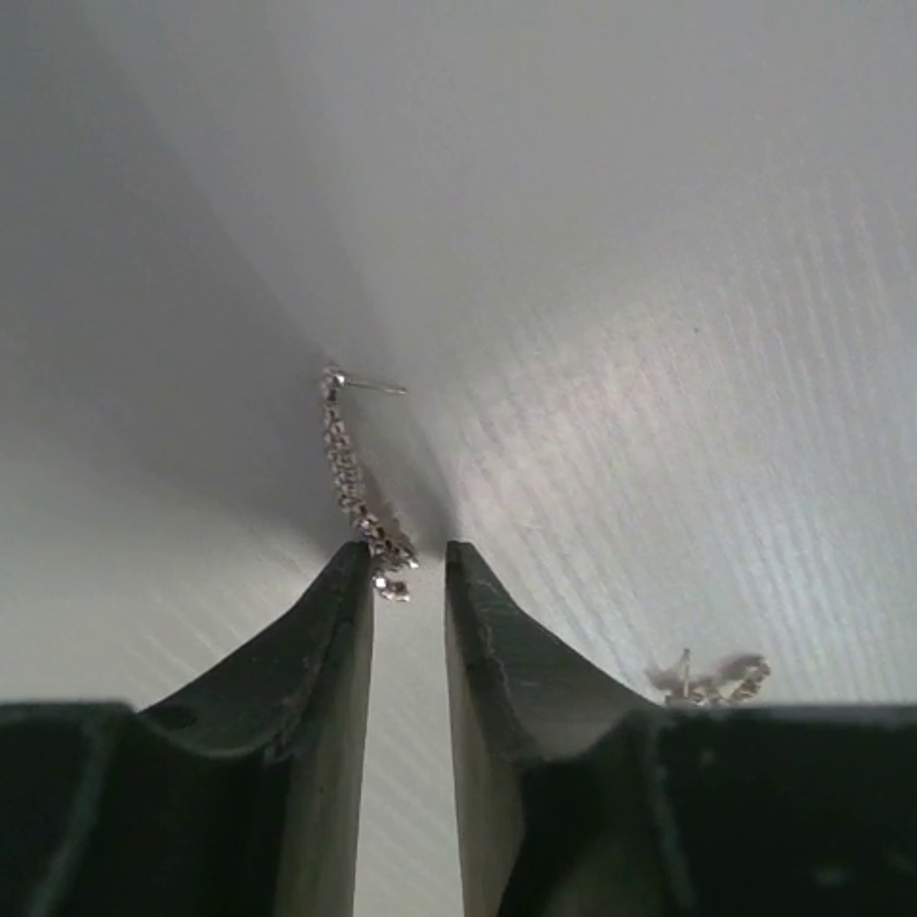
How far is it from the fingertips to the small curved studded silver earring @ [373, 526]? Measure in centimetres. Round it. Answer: 1
